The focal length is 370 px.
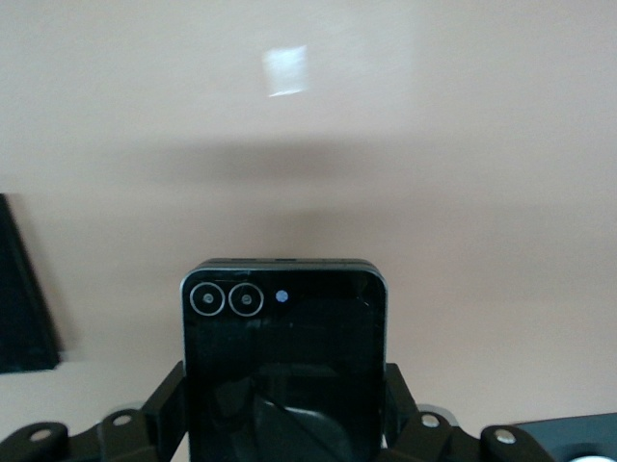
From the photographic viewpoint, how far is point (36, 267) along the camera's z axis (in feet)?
1.01

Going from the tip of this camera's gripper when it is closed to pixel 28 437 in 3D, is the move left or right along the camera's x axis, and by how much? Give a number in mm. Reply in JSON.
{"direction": "left", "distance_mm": 65}

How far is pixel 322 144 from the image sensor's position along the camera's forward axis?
0.932 ft

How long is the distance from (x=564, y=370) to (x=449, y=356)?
121 millimetres

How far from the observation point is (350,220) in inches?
12.03

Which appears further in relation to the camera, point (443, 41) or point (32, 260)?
point (32, 260)

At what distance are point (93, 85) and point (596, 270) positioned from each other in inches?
17.27

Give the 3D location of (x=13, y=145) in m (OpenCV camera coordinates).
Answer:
(-0.220, -0.066, 0.274)

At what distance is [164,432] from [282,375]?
0.04m

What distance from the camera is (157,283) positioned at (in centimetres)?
31.7

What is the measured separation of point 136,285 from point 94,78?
163 millimetres

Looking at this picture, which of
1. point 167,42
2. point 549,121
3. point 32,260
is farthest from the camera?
point 32,260

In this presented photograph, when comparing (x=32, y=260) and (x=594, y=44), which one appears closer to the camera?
(x=594, y=44)

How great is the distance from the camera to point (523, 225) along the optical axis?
0.31 meters

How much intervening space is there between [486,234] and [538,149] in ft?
0.25

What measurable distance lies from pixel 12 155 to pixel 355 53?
26.4cm

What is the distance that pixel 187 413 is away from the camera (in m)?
0.14

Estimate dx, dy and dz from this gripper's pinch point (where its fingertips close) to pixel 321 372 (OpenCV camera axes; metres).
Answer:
(0.014, -0.013, -0.032)

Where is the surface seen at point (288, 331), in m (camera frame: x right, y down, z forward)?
(-0.008, 0.034, 0.130)

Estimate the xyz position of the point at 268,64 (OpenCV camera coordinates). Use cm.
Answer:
(-3.0, -12.1, 26.3)

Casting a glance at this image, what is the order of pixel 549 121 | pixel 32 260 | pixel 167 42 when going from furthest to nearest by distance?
1. pixel 32 260
2. pixel 549 121
3. pixel 167 42

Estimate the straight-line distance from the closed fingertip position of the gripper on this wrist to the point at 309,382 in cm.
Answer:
3.5

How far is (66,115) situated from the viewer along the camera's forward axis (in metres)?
0.27

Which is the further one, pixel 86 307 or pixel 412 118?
pixel 86 307

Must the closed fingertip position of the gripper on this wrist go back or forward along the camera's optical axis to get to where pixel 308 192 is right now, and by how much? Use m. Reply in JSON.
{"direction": "forward", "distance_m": 0.132}

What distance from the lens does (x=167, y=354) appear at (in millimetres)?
341

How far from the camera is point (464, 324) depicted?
13.57 inches
